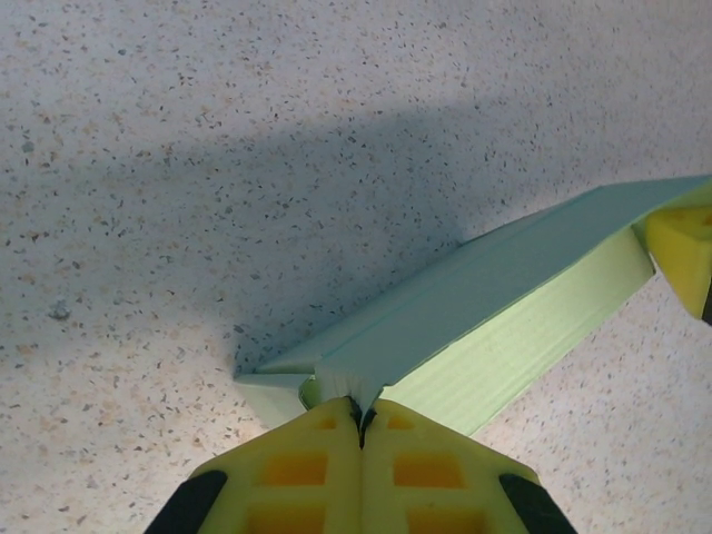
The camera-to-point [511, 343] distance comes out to one hundred sixty-two millimetres.
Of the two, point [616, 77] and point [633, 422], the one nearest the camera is point [633, 422].
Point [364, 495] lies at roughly fifty-eight millimetres from the camera.
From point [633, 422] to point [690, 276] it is two hundred three millimetres.
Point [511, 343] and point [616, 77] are three hundred twenty-nine millimetres apart.
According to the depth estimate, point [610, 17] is three hundred eighty-four millimetres from the camera.
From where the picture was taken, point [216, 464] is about sixty-five millimetres away.
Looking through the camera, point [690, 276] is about one hundred forty-seven millimetres away.
